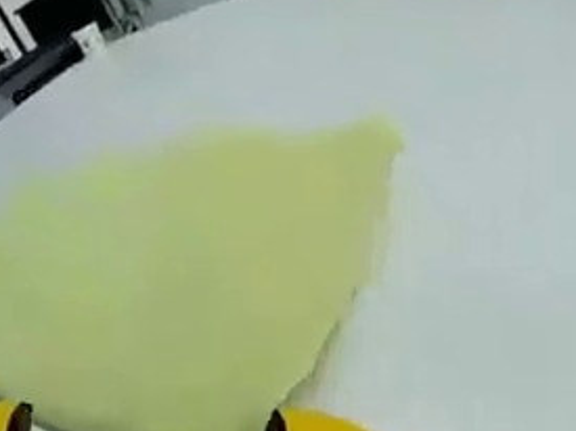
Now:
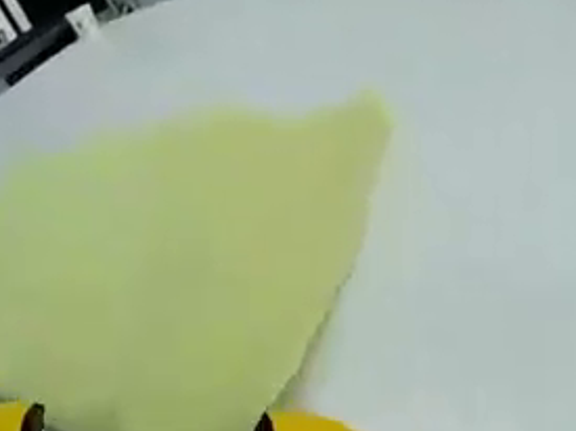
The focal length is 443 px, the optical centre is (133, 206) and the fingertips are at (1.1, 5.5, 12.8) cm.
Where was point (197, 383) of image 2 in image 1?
[209, 387]
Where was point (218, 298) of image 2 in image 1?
[232, 308]
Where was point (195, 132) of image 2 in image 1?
[206, 151]
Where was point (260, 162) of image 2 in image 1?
[271, 179]
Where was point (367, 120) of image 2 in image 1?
[374, 136]
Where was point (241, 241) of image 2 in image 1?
[254, 256]
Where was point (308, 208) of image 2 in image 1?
[319, 222]
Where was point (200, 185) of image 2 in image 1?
[211, 202]
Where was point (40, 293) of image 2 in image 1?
[54, 309]
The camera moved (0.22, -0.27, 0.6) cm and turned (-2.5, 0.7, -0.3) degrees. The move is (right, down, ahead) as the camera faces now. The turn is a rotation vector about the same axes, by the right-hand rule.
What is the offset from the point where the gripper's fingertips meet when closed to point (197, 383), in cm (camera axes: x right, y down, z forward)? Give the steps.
Same point in image 1: (209, 387)
Lens distortion: too large to triangulate
Depth ~ 14.9 cm
Right of the camera ~ 2.3 cm
Down from the camera ~ 6.4 cm
Offset = (right, down, depth) - fingertips = (2.3, 6.4, 14.9) - (1.1, 5.5, 12.8) = (1.2, 0.9, 2.1) cm
Would the fingertips close on that exact spot? no
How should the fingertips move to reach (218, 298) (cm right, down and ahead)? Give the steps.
Same point in image 1: (232, 308)
Lens distortion: too large to triangulate
Depth ~ 18.0 cm
Right of the camera ~ 3.6 cm
Down from the camera ~ 3.8 cm
Offset = (right, down, depth) - fingertips = (3.6, 3.8, 18.0) - (1.1, 5.5, 12.8) = (2.5, -1.7, 5.2) cm
Would the fingertips close on that exact spot? no
